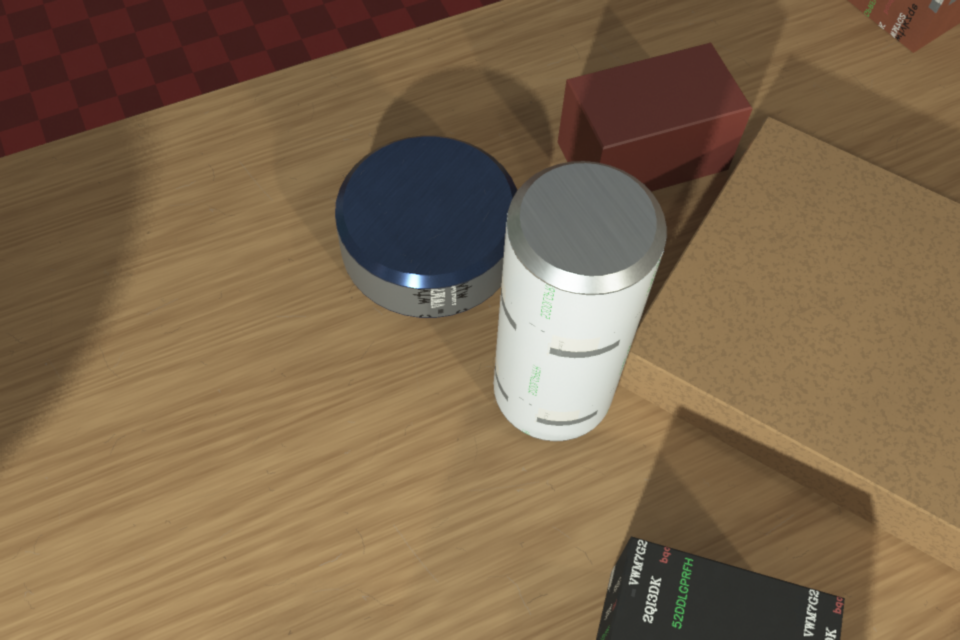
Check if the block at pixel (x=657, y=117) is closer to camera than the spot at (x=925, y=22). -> Yes
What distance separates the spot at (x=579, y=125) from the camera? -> Around 46.5 centimeters
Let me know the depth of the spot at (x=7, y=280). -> Around 45.9 centimeters
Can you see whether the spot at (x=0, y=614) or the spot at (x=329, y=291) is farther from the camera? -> The spot at (x=329, y=291)
